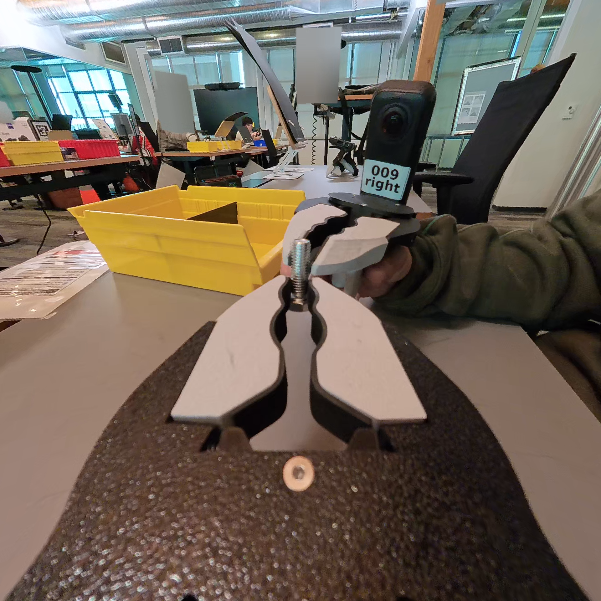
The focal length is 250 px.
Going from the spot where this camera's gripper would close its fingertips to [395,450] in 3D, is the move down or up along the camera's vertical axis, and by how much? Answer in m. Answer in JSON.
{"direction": "down", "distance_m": 0.045}

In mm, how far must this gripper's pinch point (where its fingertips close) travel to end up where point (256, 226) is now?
385

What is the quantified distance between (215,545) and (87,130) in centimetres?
657.4

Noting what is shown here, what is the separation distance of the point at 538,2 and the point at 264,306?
17.956 ft

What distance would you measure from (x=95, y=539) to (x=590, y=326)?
422 mm

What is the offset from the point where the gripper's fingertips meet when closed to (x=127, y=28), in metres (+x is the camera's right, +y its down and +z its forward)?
(-3.337, -5.226, 4.714)

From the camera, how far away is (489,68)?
4.412ft

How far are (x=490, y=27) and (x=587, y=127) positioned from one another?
320.2 cm

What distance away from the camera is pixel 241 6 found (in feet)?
14.411

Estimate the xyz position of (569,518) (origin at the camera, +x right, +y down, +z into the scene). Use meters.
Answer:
(0.152, 0.123, 0.142)

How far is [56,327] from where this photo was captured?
0.295 metres

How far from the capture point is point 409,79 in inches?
194.83

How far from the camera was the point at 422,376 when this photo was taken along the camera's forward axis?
0.241ft

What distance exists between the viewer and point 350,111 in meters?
2.496

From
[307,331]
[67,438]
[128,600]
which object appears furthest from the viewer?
[307,331]

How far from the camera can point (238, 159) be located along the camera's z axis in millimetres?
3494

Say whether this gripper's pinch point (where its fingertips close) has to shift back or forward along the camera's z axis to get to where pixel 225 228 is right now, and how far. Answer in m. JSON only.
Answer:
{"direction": "forward", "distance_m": 0.140}

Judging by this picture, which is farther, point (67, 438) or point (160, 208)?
point (160, 208)

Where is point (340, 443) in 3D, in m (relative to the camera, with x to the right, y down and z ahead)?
(0.029, 0.102, 0.179)

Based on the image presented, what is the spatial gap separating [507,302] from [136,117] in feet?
13.479

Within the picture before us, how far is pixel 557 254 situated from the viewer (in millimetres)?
265

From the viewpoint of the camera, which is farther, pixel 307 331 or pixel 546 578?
pixel 307 331

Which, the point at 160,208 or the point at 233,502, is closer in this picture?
the point at 233,502

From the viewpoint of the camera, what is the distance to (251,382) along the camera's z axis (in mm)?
71

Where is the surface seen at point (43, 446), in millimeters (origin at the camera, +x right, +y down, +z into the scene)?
(-183, 105, 180)

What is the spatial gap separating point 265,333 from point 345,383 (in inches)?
1.29

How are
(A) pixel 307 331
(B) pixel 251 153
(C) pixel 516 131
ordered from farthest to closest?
1. (B) pixel 251 153
2. (C) pixel 516 131
3. (A) pixel 307 331
